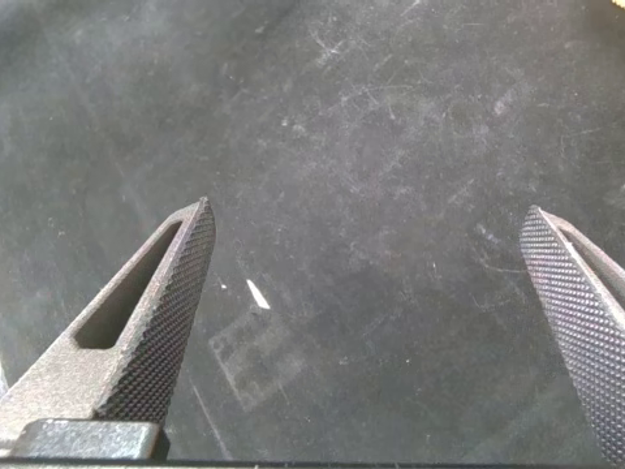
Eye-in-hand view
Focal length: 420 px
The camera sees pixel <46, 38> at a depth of 0.40 m.
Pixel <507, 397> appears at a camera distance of 0.20 m.
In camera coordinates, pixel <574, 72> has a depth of 0.23 m.
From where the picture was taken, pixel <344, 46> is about 0.29 m away.
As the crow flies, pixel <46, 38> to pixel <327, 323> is 0.38 m.
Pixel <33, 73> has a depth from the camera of 0.40 m.
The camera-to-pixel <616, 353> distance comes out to 0.08 m.
